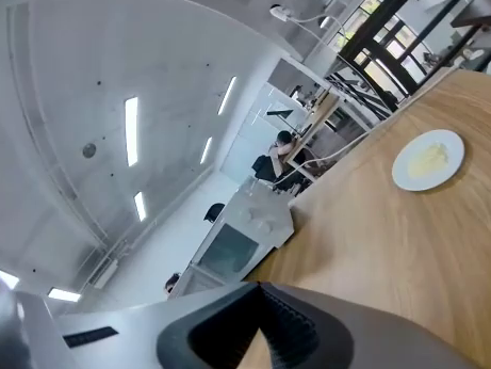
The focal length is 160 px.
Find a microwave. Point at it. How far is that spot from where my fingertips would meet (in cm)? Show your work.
Where the fingertips would meet: at (252, 283), depth ≈ 10.7 cm
Microwave: at (255, 223), depth ≈ 54.0 cm
Ahead = object depth − fingertip depth = 54.0 − 10.7 = 43.3 cm
Right of the fingertips ≈ -1.8 cm
Down from the fingertips ≈ 0.1 cm
Total distance = √(ahead² + right² + down²) = √(43.3² + (-1.8)² + 0.1²) = 43.3 cm
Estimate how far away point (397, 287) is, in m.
0.175
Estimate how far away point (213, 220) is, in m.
1.621
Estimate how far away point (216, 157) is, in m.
6.192
